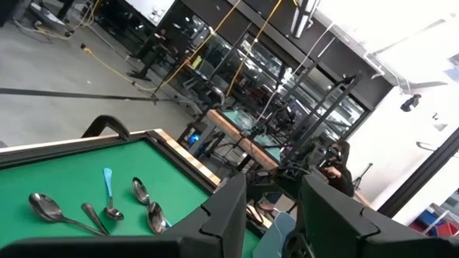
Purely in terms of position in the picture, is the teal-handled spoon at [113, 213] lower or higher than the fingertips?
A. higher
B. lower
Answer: B. lower
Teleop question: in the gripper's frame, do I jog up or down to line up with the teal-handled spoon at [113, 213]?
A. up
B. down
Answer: B. down
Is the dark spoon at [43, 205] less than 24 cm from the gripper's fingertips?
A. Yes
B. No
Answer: B. No
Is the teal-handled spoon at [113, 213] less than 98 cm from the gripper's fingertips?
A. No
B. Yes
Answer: B. Yes
